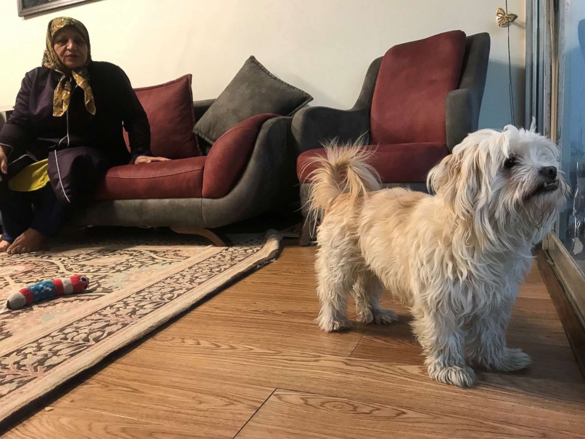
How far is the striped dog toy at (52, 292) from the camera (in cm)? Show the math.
Opposite edges: (6, 301), (88, 279)
Actual size ≈ 33.2 cm
Size in pixels = √((88 − 6)² + (301 − 279)²) = 85 px
Focal length ≈ 450 px
Distance from the camera = focal length × actual size ÷ size in pixels = 450 × 33.2 ÷ 85 = 175.8 cm
